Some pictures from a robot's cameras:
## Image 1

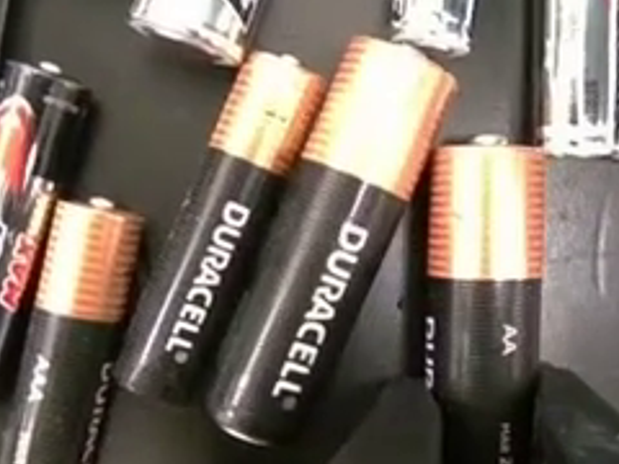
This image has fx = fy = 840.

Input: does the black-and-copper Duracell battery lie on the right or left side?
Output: left
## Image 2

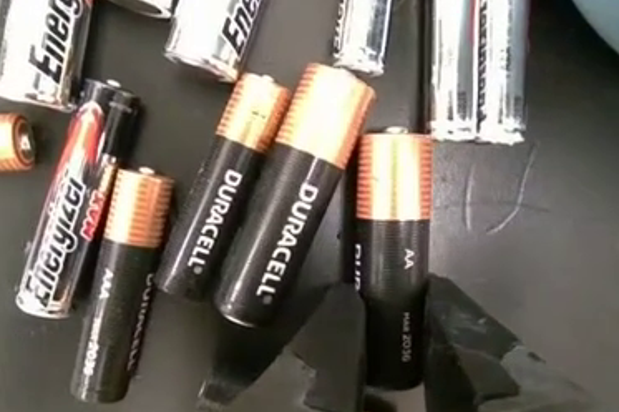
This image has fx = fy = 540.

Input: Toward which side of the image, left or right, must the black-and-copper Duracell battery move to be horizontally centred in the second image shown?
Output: right
